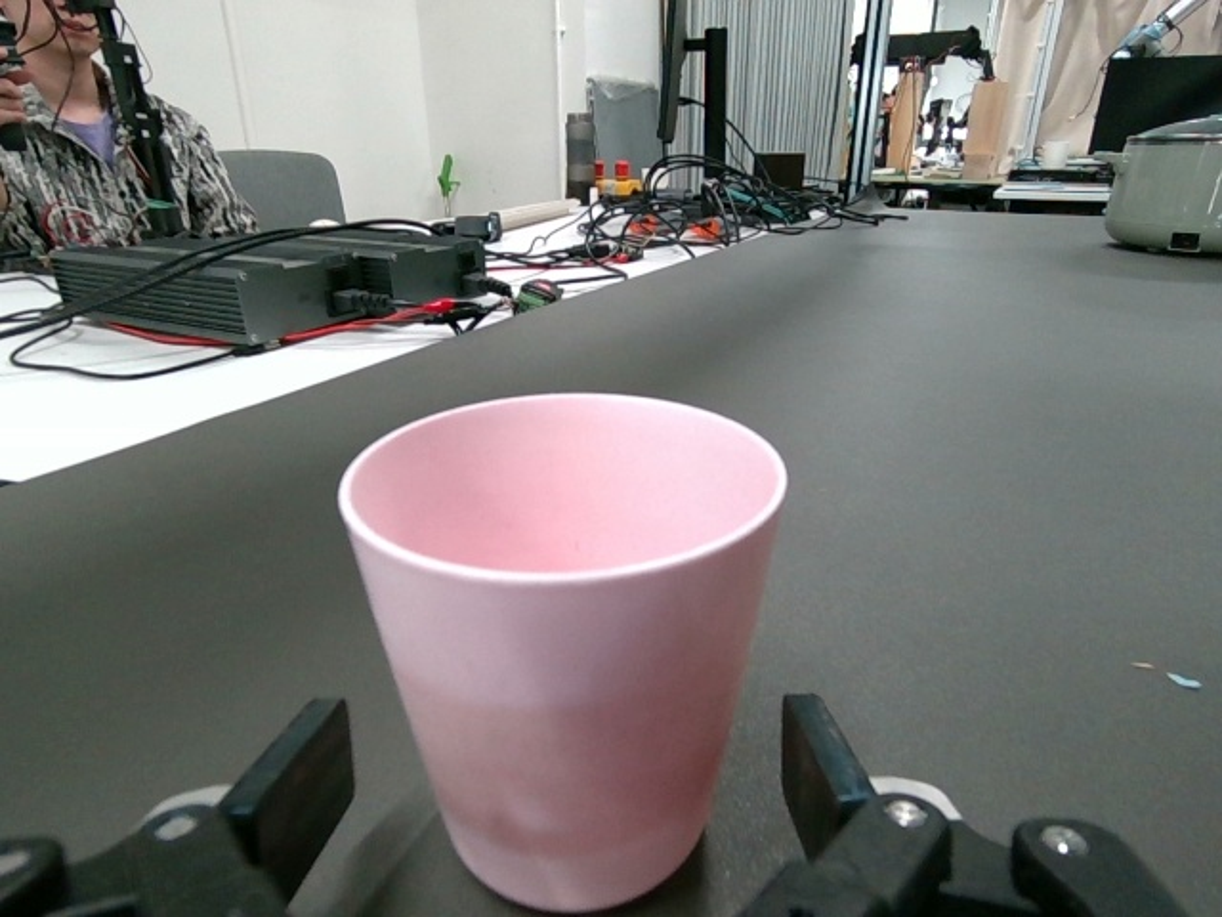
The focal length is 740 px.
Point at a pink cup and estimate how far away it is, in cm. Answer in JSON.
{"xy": [562, 549], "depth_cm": 16.5}
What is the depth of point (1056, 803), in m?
0.162
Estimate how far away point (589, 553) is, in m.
0.166
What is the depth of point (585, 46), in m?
2.438
